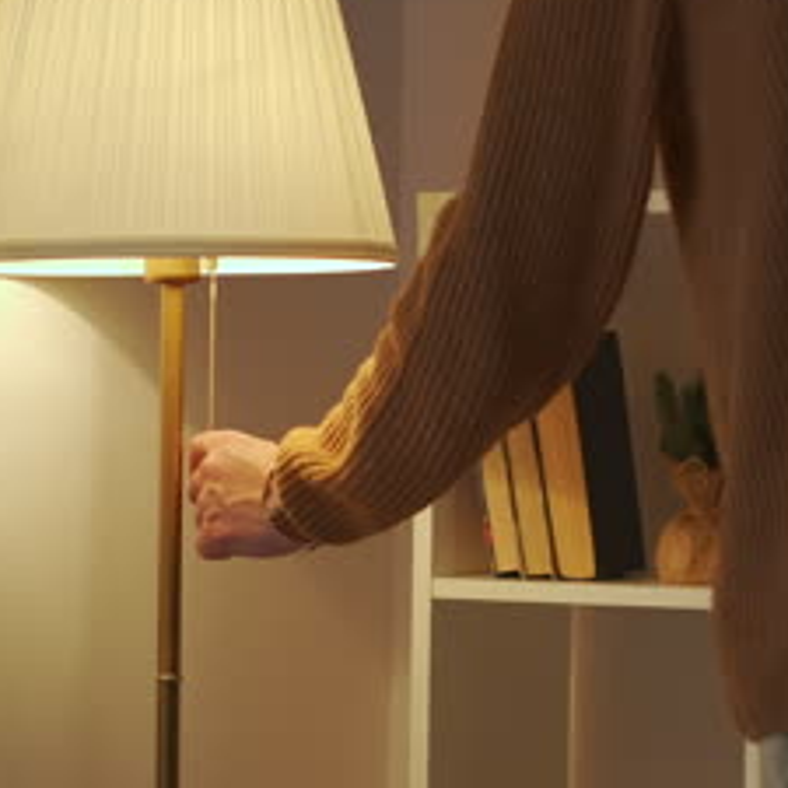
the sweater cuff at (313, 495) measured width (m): 0.09
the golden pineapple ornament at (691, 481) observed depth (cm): 303
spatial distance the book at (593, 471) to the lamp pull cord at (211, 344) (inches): 16
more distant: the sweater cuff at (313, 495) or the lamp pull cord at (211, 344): lamp pull cord
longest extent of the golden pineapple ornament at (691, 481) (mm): 185
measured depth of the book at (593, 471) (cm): 303
